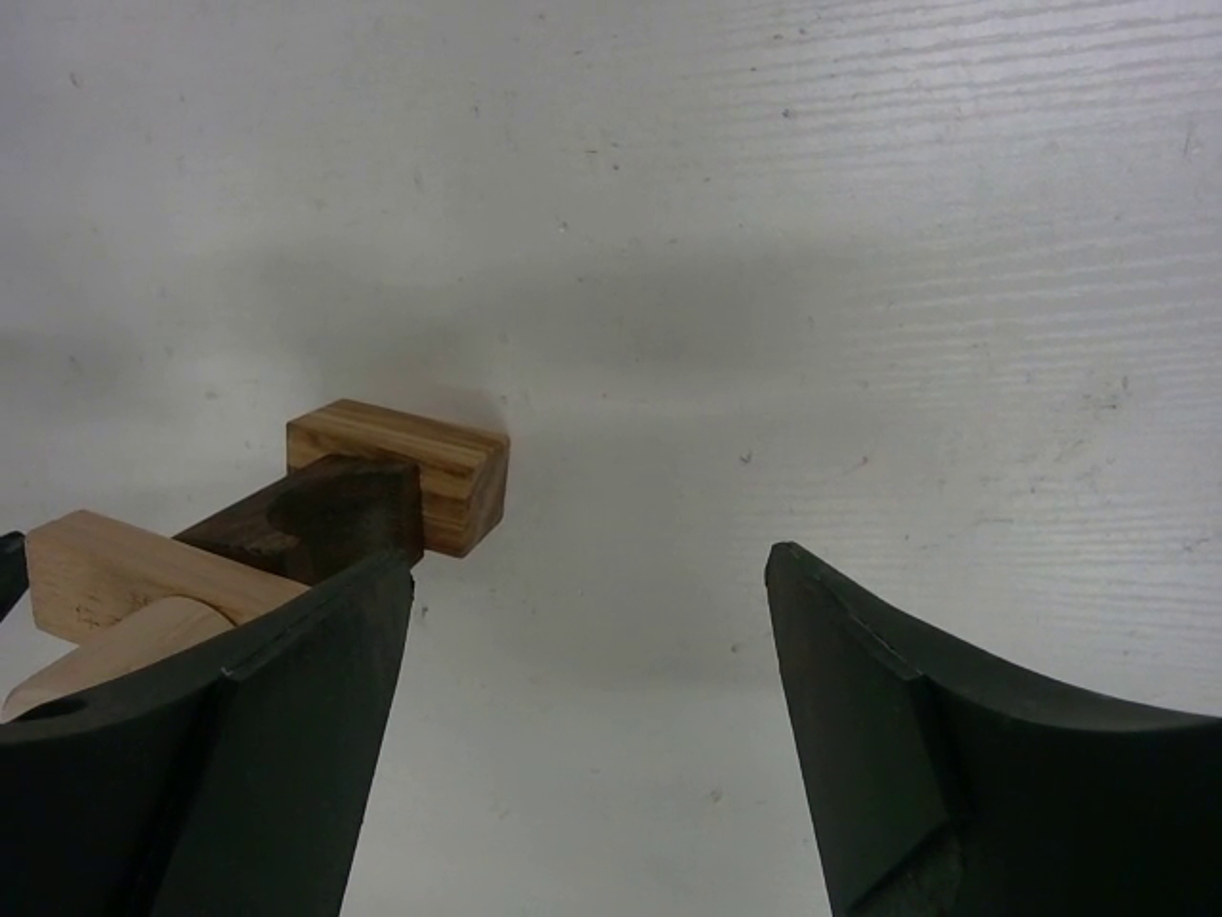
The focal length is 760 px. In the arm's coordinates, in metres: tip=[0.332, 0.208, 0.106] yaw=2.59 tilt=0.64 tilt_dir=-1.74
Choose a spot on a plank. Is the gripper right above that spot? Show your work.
Plank: pixel (464, 463)
Going straight down, the gripper lands at: (668, 456)
Error right in the picture ~ -0.052 m
Error up in the picture ~ 0.002 m
Picture right, in the arm's axes = (cos(yaw), sin(yaw)) = (cos(2.59), sin(2.59)) = (-0.852, 0.524)
Picture up, in the arm's axes = (-sin(yaw), cos(yaw)) = (-0.524, -0.852)
Move = error right * picture right + error up * picture up = -0.052 * (-0.852, 0.524) + 0.002 * (-0.524, -0.852) = (0.043, -0.029) m
New position = tip + move = (0.332, 0.208) + (0.043, -0.029) = (0.375, 0.179) m
Distance to move = sqrt(0.043**2 + (-0.029)**2) = 0.052 m
Lined up (within 0.02 m)? 0.052 >= 0.02, so no
